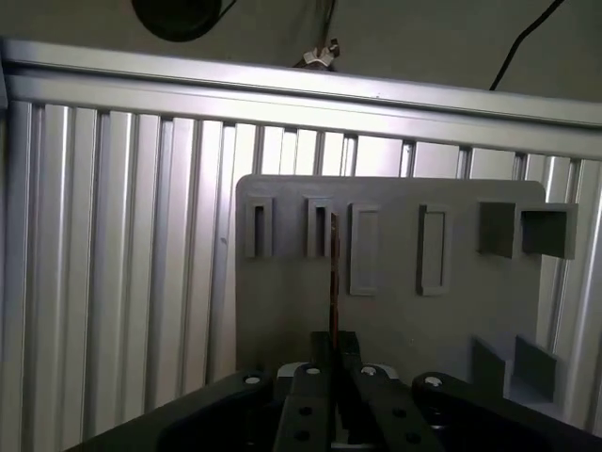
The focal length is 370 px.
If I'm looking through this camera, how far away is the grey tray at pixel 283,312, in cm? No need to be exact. 24 centimetres
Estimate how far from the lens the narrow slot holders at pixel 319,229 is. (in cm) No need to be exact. 24 centimetres
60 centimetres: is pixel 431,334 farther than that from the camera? No
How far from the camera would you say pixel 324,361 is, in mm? 128 millimetres
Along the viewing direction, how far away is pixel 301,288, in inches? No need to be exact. 9 inches
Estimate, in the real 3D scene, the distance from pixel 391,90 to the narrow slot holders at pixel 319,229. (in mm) 103 millimetres
